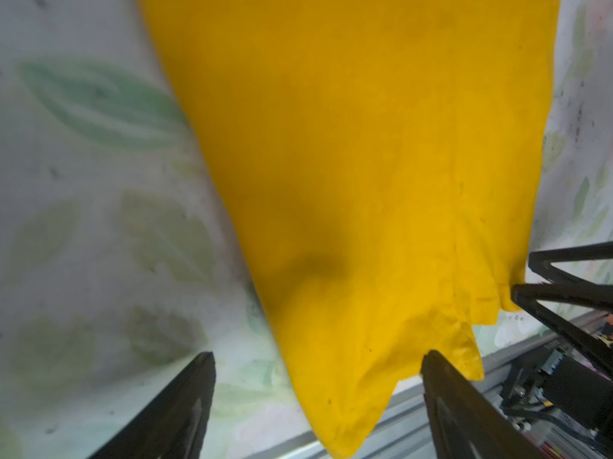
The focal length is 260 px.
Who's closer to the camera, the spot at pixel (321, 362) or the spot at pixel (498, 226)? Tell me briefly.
It's the spot at pixel (321, 362).

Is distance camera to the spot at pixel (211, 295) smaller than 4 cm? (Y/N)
N

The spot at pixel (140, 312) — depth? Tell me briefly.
Close to 9.4 cm.

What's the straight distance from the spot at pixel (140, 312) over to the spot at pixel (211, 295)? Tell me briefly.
roughly 2.3 cm

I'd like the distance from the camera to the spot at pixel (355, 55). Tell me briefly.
Roughly 9.3 cm.

